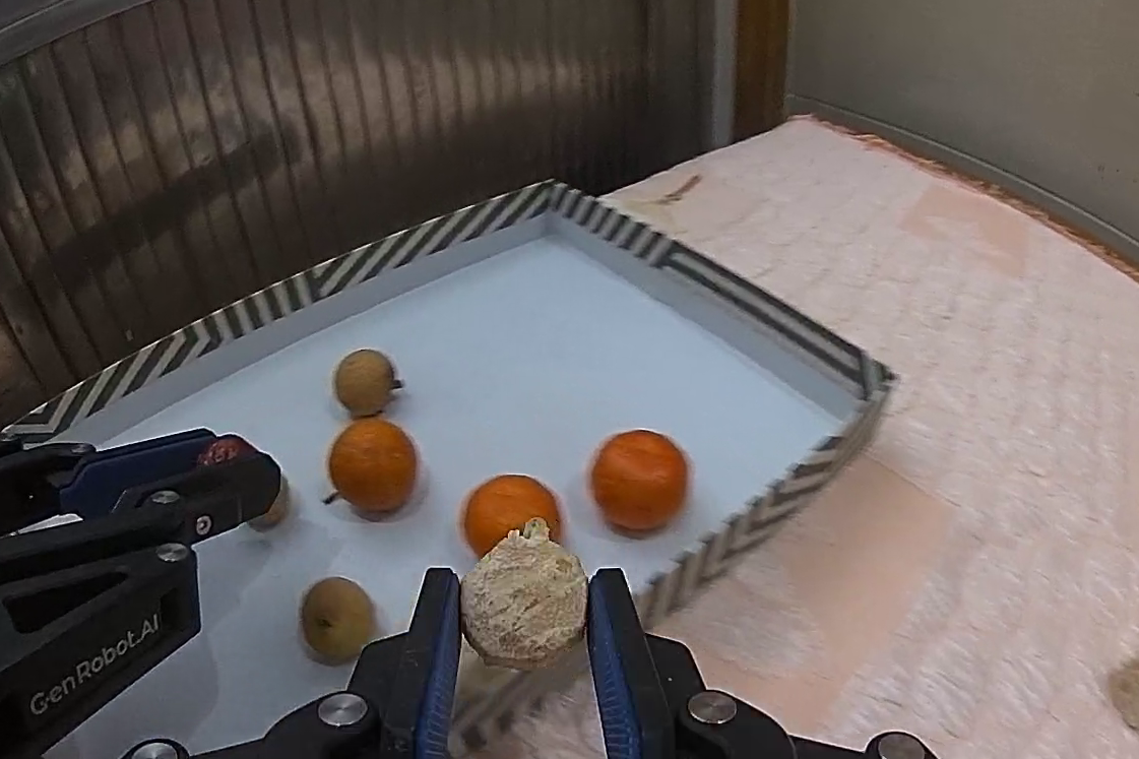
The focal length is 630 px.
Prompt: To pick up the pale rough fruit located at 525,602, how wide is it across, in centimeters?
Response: approximately 2.7 centimeters

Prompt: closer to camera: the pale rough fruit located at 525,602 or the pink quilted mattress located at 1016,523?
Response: the pale rough fruit

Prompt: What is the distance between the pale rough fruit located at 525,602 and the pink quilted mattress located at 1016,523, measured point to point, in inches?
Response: approximately 8.5 inches

